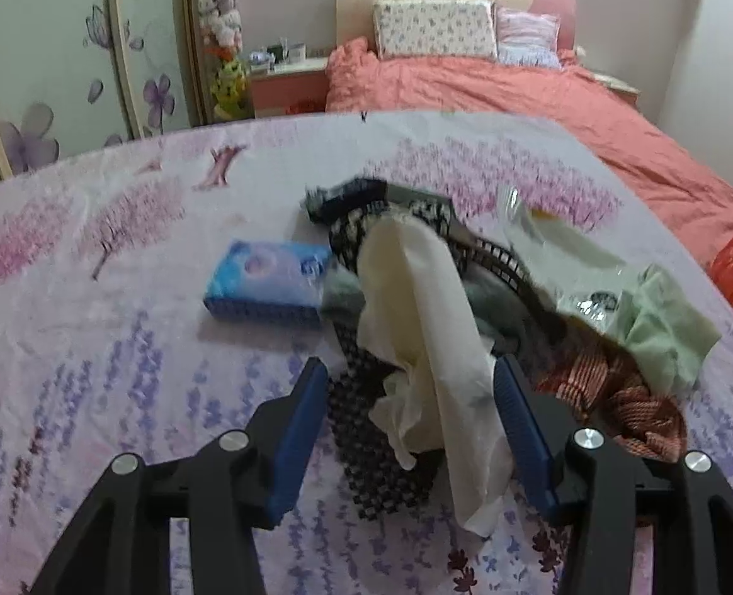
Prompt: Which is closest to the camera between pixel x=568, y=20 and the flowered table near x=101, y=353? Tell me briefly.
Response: The flowered table near x=101, y=353 is closest.

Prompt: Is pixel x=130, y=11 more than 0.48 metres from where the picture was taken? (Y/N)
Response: Y

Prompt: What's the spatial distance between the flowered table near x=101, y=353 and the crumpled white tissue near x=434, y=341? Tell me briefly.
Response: approx 0.210 metres

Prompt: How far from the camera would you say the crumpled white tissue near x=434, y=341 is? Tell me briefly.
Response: The depth is 0.118 metres.

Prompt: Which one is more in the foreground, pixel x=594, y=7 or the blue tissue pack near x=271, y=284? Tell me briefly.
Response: That's the blue tissue pack near x=271, y=284.

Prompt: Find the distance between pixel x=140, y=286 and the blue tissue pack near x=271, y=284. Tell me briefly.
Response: Estimated: 0.114 metres.

